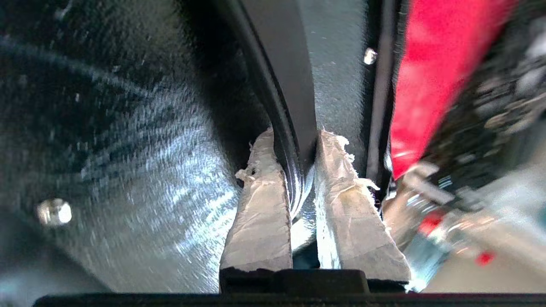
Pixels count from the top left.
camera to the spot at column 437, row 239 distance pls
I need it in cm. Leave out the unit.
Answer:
69.4
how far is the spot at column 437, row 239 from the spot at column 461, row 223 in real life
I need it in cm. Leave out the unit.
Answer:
9.5
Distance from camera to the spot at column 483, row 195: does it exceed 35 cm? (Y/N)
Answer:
Y
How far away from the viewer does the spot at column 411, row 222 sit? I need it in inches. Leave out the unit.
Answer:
29.8
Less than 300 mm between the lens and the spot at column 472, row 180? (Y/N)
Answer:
N
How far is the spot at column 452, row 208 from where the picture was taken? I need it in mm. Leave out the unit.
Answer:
644
